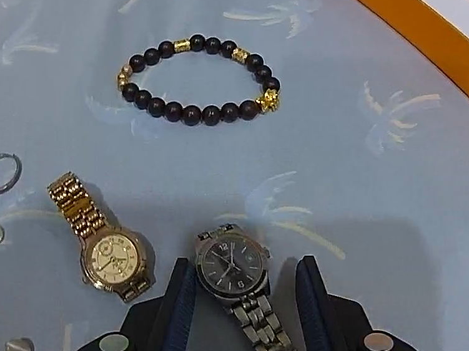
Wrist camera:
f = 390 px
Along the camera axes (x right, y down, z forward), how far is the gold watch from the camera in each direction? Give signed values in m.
(-0.044, 0.027, 0.121)
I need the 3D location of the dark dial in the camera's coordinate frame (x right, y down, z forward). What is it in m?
(-0.005, 0.029, 0.121)
